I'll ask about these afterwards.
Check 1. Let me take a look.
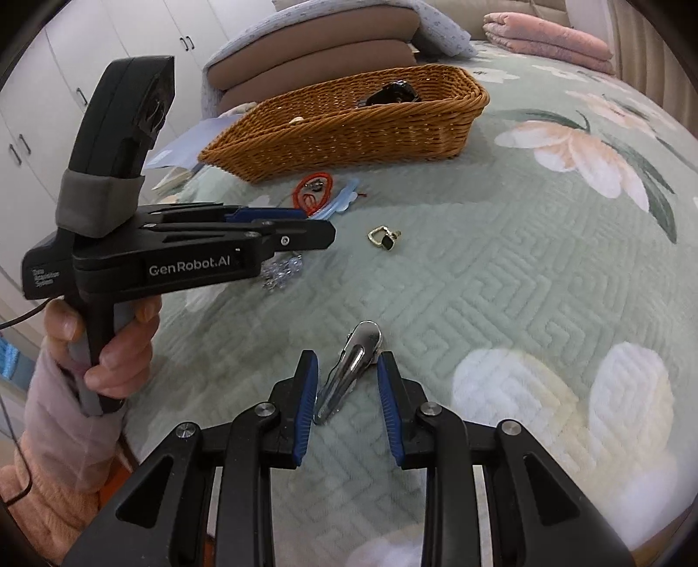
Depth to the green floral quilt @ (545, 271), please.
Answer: 119 mm
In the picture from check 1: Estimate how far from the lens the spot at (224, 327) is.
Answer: 163 mm
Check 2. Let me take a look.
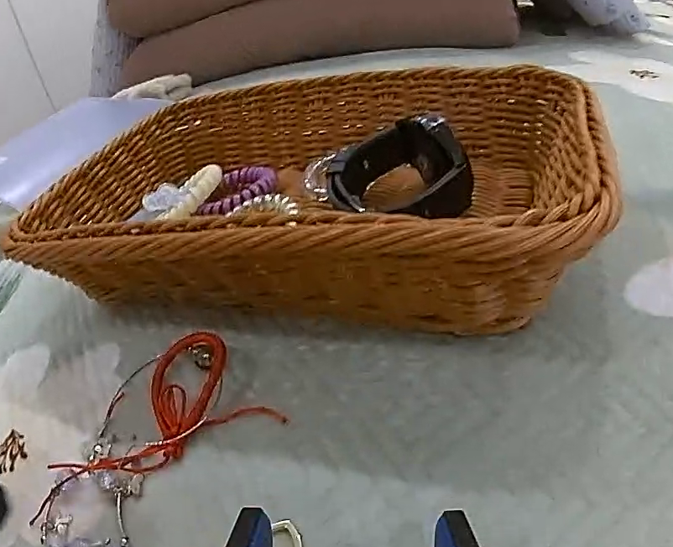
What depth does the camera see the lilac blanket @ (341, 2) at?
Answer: 623 mm
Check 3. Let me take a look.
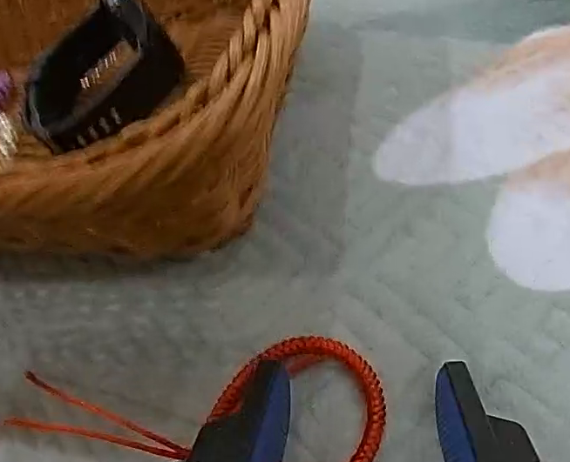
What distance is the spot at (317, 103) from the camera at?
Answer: 190 mm
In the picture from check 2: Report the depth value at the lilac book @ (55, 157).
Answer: 497 mm
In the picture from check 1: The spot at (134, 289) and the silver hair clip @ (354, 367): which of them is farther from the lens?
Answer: The silver hair clip @ (354, 367)
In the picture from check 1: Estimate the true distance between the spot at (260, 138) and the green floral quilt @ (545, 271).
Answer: 226 mm
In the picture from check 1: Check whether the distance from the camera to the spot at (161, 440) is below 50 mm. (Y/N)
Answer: N
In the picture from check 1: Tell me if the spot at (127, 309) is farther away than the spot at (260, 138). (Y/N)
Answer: N
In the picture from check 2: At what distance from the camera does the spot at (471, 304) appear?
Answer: 165 mm
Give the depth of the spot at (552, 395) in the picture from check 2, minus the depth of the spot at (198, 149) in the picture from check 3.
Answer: 55 mm
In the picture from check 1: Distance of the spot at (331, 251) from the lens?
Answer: 172 mm
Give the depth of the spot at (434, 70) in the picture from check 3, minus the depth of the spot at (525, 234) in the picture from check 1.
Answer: 49 mm
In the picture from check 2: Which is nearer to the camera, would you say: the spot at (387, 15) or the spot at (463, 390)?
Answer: The spot at (463, 390)
